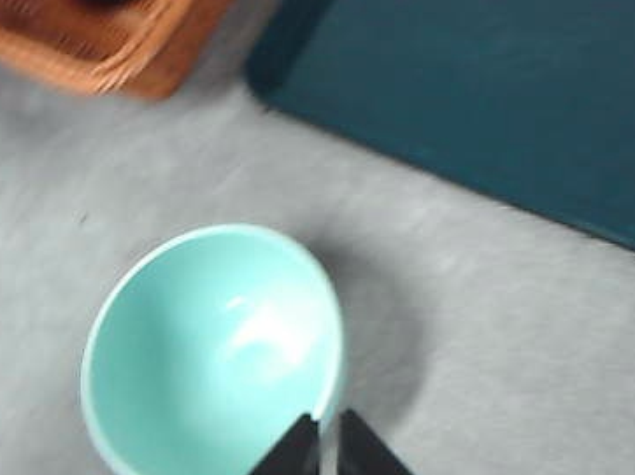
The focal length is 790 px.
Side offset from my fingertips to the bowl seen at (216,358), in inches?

2.1 left

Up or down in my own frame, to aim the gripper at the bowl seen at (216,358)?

down

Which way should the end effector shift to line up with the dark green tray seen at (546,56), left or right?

right

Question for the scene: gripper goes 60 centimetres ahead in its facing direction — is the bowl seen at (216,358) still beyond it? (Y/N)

N

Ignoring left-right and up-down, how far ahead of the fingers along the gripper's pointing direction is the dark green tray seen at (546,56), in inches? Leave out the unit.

11.9

